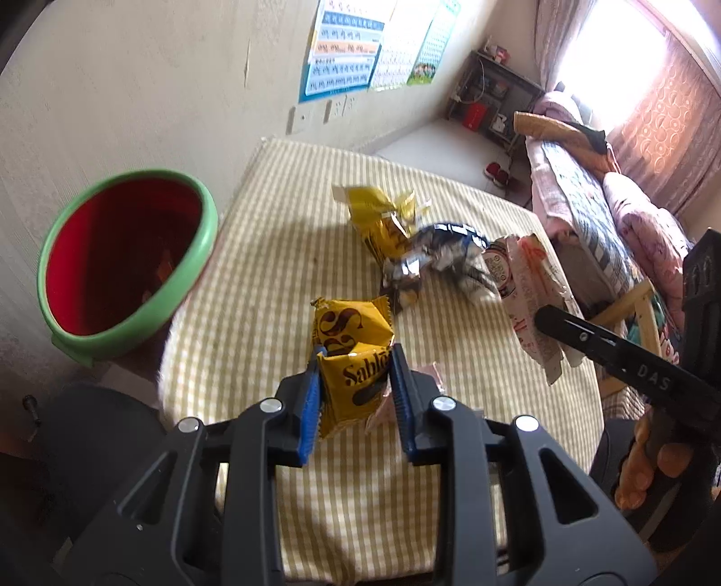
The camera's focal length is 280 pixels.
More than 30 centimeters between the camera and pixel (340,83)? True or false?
True
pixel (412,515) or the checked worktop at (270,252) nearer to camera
Pixel (412,515)
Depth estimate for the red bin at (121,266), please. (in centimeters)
Approximately 31.7 centimeters
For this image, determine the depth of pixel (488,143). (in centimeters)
Approximately 205.4 centimeters
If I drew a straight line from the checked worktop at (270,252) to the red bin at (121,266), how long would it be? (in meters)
Approximately 0.285 meters
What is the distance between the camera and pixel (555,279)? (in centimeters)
Approximately 15.1 centimeters
